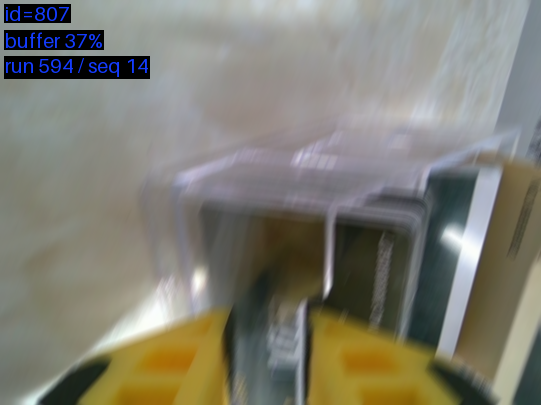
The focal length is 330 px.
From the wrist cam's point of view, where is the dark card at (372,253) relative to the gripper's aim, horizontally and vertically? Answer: 26mm right, 25mm up
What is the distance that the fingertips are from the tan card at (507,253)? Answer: 78mm
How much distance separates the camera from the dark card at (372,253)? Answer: 83mm
